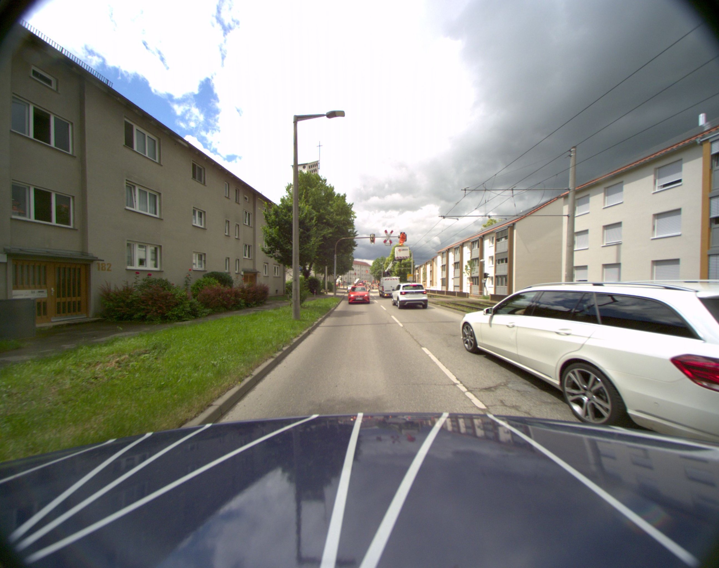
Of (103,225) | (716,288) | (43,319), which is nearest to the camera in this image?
(43,319)

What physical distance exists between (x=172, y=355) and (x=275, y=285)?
20678 mm

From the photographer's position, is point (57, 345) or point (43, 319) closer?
point (57, 345)

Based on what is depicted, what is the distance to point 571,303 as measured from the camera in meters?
3.14

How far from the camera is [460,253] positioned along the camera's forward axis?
139 ft

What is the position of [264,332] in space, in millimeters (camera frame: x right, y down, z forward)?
(-2843, 1352, 7452)

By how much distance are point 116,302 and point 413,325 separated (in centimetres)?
1122

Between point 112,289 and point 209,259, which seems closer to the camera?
point 112,289

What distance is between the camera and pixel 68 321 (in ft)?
29.2

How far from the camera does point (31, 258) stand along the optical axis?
25.2ft

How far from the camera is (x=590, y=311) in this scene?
280 cm

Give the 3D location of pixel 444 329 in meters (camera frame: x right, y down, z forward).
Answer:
(2.89, 1.49, 8.73)

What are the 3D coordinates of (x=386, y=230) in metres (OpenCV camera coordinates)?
(2.36, -5.15, 23.12)

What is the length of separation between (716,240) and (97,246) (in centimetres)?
2655

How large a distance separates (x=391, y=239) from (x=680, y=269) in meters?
17.5

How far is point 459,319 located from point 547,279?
2292cm

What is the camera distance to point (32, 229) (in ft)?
26.5

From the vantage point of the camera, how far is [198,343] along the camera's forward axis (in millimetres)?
5869

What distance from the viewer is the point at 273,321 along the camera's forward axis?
31.3ft

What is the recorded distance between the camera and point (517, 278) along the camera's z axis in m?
27.5

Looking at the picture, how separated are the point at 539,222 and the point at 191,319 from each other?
32270 mm

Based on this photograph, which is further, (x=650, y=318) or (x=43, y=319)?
(x=43, y=319)

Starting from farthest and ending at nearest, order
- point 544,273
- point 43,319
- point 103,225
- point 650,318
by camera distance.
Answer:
point 544,273, point 103,225, point 43,319, point 650,318
